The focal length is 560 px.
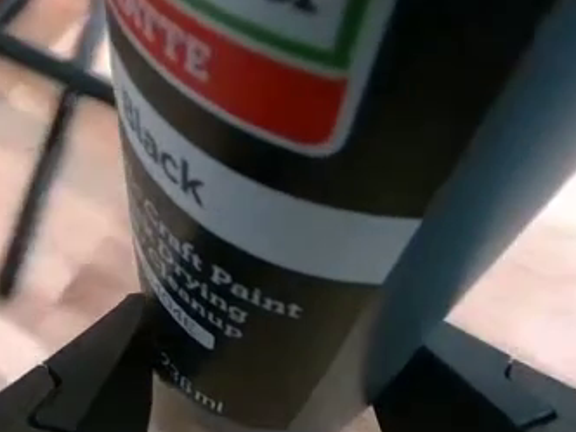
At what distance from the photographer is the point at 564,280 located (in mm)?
133

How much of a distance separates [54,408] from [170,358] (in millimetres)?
27

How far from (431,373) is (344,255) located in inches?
1.40

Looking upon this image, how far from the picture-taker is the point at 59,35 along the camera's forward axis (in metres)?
0.159

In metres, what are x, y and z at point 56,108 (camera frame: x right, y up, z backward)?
(-0.064, 0.030, -0.148)

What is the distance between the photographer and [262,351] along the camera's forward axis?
0.220ft

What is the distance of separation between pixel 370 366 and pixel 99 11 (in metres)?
0.136

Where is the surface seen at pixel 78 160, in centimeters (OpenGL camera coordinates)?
(-5.5, 1.5, -14.2)

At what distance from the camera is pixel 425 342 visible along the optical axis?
0.084 meters

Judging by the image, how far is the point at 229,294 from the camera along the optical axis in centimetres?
6.0

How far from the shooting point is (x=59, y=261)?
0.130 m

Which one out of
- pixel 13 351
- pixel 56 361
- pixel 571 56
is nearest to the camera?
pixel 571 56

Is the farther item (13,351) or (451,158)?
(13,351)

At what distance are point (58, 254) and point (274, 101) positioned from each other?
0.107 m

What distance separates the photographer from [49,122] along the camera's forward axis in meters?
0.146

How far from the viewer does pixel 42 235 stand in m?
0.133

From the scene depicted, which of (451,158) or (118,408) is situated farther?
(118,408)

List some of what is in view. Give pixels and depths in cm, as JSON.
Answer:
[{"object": "black bottle", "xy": [306, 163], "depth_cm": 4.5}]
